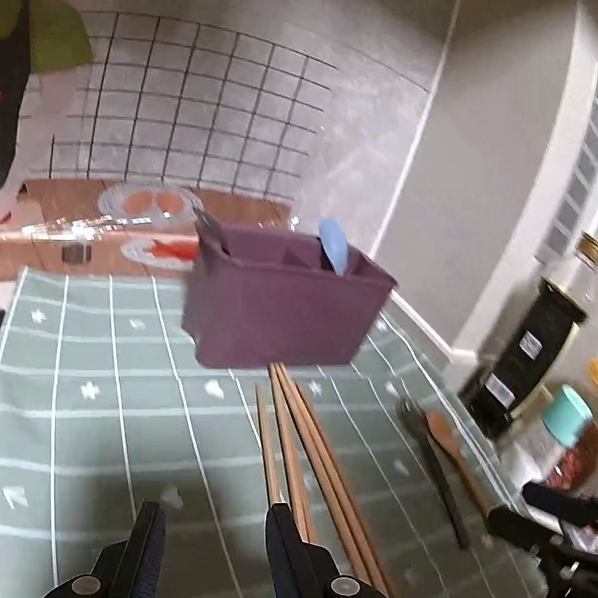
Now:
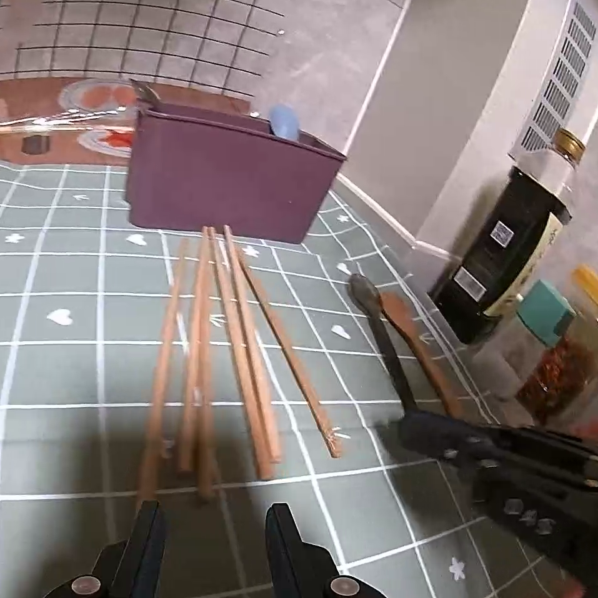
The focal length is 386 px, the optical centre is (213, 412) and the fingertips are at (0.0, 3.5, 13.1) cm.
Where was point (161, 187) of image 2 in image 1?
[232, 331]
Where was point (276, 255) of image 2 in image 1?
[336, 387]
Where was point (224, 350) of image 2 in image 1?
[323, 516]
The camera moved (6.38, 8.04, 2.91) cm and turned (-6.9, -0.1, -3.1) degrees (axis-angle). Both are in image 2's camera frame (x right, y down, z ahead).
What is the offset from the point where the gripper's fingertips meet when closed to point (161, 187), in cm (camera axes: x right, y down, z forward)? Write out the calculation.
In image 1: (232, 331)
Lens distortion: too large to triangulate
Estimated depth ~ 27.6 cm
Right of the camera ~ -4.2 cm
Down from the camera ~ -18.4 cm
From the fingertips = (right, down, depth) - fingertips = (-4.2, -18.4, 27.6) - (0.0, 3.5, 13.1) = (-4.2, -21.9, 14.5) cm
Between the fingers? no
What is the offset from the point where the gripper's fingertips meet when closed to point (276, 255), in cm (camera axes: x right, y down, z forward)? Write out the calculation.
In image 1: (336, 387)
Lens distortion: too large to triangulate
Estimated depth ~ 32.2 cm
Right of the camera ~ 5.7 cm
Down from the camera ~ -14.1 cm
From the fingertips = (right, down, depth) - fingertips = (5.7, -14.1, 32.2) - (0.0, 3.5, 13.1) = (5.7, -17.6, 19.1) cm
Between the fingers? no
